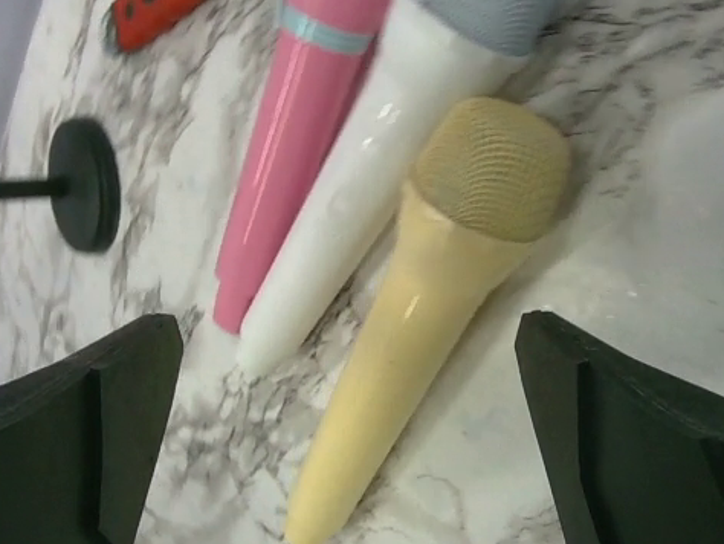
Sorting the image centre and the yellow microphone by x descending, which comes first, the object or the centre?
A. the object
B. the centre
Answer: A.
If you had to point to where the yellow microphone is, would you point left or right of centre?
A. right
B. left
Answer: A.
